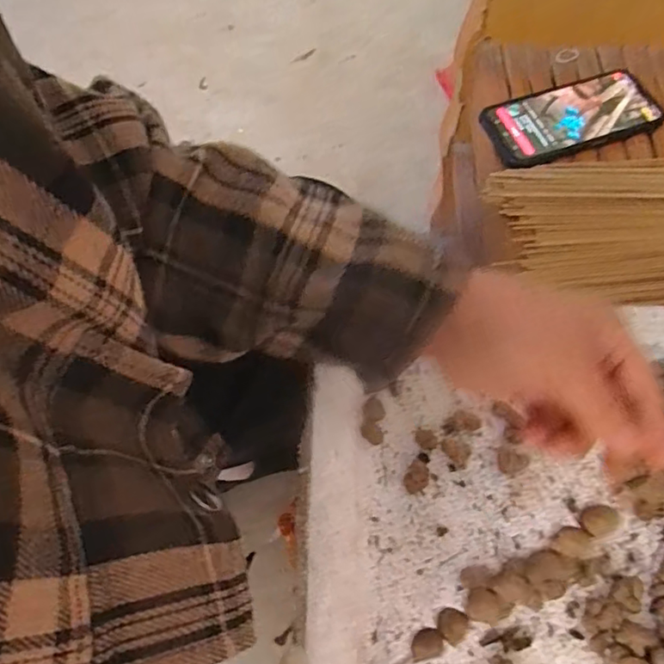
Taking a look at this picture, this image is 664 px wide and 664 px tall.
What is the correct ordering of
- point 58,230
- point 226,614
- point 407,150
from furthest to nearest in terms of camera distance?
point 407,150 → point 226,614 → point 58,230

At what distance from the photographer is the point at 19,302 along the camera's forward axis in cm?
14.0

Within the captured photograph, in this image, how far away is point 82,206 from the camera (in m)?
0.15

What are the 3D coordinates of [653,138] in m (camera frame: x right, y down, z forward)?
(0.309, -0.185, 0.538)

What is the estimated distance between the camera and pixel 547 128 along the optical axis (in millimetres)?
527

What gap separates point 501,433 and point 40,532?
1.017 ft

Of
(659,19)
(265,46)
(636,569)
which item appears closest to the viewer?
(636,569)

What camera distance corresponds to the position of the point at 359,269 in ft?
0.84

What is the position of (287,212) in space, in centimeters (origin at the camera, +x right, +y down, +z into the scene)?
(-2.1, -5.7, 26.5)

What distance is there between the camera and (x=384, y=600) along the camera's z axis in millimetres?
336

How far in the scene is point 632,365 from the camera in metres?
0.27

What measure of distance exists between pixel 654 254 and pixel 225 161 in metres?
0.38

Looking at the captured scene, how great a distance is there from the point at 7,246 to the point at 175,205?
125mm

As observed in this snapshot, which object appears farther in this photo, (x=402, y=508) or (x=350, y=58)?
(x=350, y=58)

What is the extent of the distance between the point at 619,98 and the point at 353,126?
1.936 ft

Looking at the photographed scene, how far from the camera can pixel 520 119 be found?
0.54 metres

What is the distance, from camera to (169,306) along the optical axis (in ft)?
0.87

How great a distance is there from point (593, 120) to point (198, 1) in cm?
99.9

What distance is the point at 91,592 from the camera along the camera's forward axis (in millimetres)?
141

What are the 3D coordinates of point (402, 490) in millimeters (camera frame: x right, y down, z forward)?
(46, 104, 364)

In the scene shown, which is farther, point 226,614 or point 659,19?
point 659,19

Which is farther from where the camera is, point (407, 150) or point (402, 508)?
point (407, 150)

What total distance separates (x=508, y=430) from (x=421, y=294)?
0.553ft
